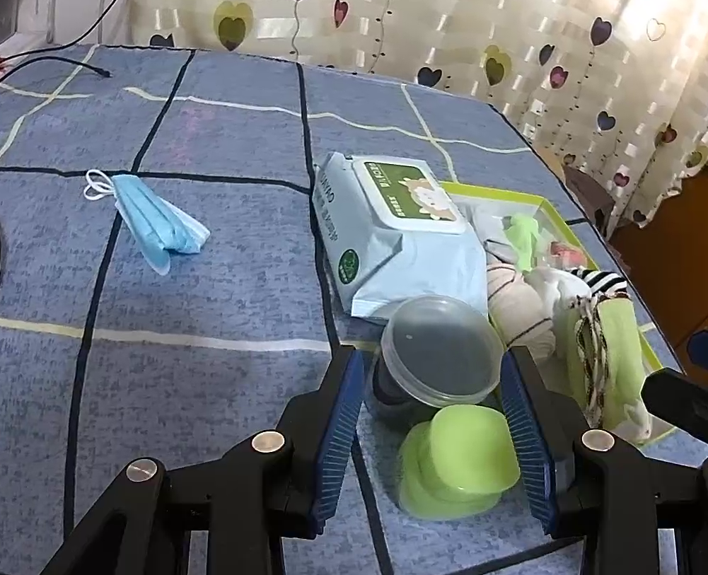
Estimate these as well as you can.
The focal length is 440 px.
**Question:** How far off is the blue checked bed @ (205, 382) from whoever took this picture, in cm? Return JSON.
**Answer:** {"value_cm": 24.1}

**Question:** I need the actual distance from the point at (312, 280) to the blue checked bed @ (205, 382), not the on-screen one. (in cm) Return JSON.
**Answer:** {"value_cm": 11.0}

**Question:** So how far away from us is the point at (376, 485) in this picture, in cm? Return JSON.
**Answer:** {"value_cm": 22.7}

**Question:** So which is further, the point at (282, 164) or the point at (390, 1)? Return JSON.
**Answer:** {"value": "point at (390, 1)"}

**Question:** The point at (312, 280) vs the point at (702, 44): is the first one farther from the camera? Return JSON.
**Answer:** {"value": false}

